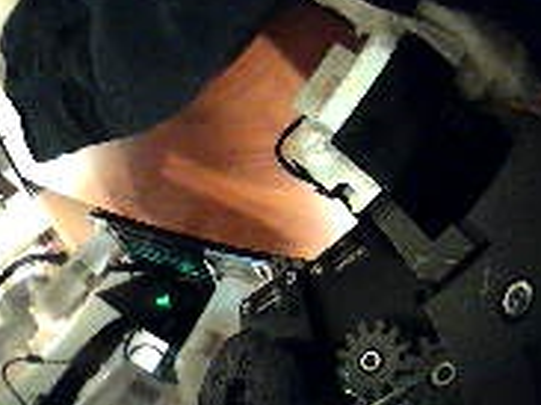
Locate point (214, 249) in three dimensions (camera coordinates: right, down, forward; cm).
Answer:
(-10.1, 9.2, 41.7)

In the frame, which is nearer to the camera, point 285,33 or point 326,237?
point 285,33

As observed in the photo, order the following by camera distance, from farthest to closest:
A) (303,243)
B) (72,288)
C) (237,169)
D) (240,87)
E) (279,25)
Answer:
(72,288) → (303,243) → (237,169) → (240,87) → (279,25)

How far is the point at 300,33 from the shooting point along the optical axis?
11.0 cm

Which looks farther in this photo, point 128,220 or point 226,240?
point 128,220

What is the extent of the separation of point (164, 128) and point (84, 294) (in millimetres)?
630

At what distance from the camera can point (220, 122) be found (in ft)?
0.550

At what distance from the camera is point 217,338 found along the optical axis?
1.131ft

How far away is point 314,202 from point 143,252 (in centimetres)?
54.9

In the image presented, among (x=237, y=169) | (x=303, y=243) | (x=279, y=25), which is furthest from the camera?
(x=303, y=243)

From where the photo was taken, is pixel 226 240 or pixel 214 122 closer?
pixel 214 122

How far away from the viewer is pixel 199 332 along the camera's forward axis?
355 mm

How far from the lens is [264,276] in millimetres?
407

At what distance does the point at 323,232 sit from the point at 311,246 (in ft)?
0.089

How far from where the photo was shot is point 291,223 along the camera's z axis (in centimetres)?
22.6

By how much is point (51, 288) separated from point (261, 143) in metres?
0.677

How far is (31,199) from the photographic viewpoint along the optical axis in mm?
824

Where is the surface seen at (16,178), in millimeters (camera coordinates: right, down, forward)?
(-1342, -18, 716)

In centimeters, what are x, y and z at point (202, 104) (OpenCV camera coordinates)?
(-5.3, -7.6, 16.0)

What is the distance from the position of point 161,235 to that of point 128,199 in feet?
0.622

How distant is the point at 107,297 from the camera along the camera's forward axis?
0.546 m

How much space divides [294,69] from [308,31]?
0.026 meters

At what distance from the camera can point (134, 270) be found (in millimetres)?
645
